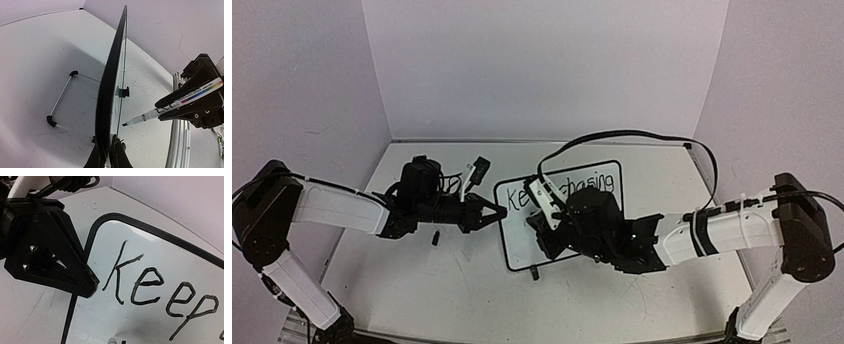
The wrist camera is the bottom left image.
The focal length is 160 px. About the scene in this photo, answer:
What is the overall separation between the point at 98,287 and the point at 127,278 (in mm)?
27

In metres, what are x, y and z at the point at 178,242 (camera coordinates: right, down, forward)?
(0.046, -0.012, 0.104)

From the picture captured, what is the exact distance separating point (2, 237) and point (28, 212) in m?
0.027

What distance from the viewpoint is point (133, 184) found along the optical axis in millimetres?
677

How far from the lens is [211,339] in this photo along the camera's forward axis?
106mm

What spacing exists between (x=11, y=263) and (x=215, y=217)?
22.95 inches

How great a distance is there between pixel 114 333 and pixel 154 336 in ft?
0.123

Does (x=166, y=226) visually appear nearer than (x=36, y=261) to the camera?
No

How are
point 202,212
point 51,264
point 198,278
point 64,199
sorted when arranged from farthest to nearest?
point 64,199, point 202,212, point 51,264, point 198,278

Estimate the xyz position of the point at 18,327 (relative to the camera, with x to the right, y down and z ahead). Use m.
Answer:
(-0.168, 0.118, 0.238)

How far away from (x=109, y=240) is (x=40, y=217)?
0.186ft

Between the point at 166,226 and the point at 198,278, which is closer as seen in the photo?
the point at 198,278

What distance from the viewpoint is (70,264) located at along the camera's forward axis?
0.411 ft

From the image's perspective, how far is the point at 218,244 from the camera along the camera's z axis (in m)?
0.499

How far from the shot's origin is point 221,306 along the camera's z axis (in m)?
0.100

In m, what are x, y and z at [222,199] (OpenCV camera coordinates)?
(0.360, -0.206, 0.425)

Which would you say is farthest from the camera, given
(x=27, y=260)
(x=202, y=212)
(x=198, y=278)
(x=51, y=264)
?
(x=202, y=212)

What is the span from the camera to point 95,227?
12.6cm

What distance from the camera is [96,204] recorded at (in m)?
0.572

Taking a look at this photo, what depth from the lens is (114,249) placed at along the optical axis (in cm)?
12.4

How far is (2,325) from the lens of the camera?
0.233 meters

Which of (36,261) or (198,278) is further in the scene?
(36,261)
